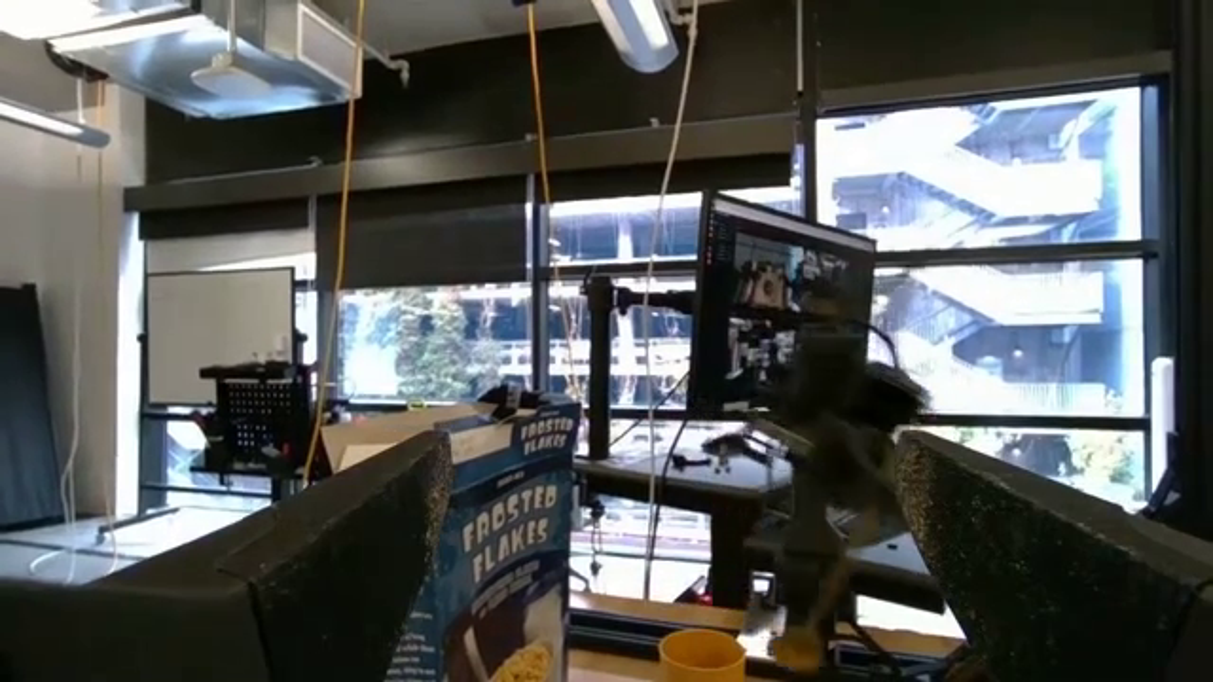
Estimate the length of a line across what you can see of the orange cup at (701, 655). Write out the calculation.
True span ≈ 7.9 cm
Opposite edges: (660, 655), (745, 655)
Span in the image = 745 − 660 = 85 px
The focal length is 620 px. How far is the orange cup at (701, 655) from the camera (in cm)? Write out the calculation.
Distance from the camera = focal length × true span / span in the image = 620 × 7.9 / 85 = 57.6 cm
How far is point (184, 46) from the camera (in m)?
2.919
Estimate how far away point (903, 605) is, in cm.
86.7
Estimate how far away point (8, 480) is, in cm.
353.3
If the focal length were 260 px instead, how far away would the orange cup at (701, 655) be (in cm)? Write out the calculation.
Distance from the camera = focal length × true span / span in the image = 260 × 7.9 / 85 = 24.2 cm
